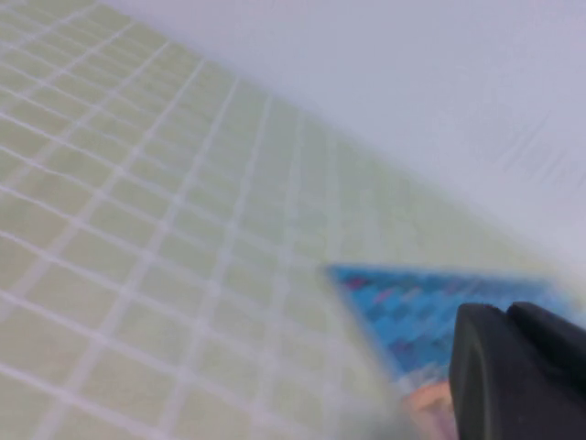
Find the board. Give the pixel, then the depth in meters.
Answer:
(403, 302), 0.485 meters

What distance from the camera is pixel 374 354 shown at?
1.340 ft

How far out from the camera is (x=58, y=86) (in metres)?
0.492

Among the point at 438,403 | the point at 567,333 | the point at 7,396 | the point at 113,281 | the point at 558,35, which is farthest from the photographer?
the point at 558,35

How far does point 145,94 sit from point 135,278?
0.283 metres

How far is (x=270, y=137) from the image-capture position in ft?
2.119

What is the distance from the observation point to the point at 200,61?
29.01 inches

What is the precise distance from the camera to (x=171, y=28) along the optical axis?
0.746 metres

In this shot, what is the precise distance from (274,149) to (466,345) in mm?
518

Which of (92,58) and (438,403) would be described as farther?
(92,58)

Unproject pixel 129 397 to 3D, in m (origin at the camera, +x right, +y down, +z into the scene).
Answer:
(-0.080, 0.083, 0.271)

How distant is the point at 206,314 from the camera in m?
0.347

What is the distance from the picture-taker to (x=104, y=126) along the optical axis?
1.553 feet

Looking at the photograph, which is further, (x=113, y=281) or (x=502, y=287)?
(x=502, y=287)

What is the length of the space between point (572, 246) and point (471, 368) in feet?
2.689

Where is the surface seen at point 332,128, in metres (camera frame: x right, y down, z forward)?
(0.054, -0.137, 0.789)

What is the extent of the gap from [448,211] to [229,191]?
38.2 centimetres

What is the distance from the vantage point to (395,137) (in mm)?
788
